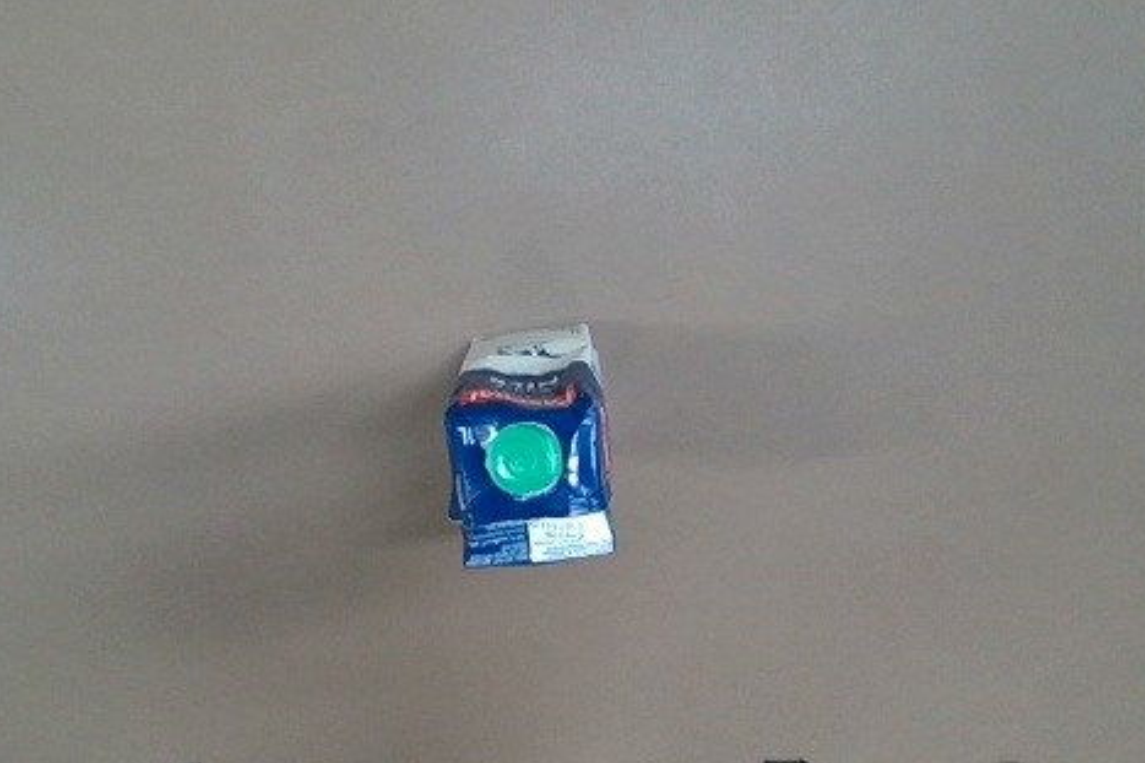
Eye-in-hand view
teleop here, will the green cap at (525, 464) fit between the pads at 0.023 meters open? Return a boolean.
false
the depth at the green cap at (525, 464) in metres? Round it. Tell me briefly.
Depth: 0.41 meters.
